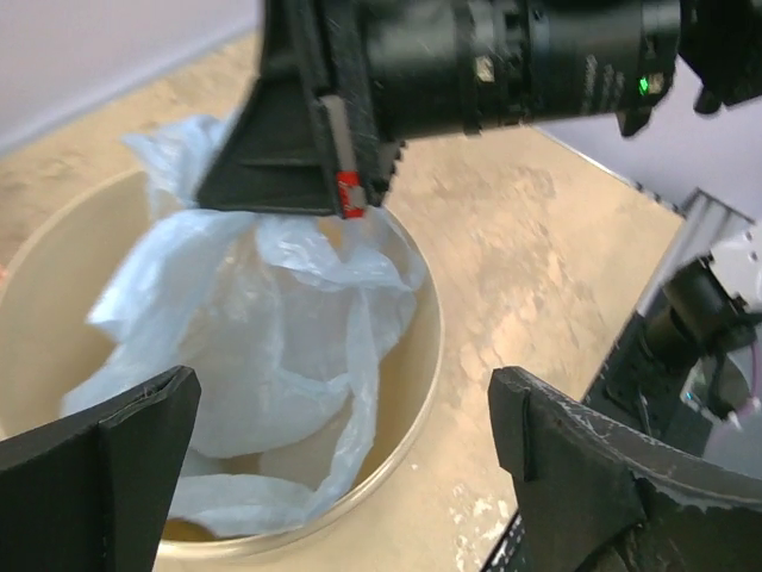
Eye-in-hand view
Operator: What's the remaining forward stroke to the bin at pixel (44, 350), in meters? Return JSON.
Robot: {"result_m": 0.085}
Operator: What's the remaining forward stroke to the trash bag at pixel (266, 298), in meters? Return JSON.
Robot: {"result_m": 0.091}
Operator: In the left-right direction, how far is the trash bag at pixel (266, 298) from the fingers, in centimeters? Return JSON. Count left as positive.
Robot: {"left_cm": 4.8}
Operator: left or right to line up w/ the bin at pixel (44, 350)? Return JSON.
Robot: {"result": "left"}
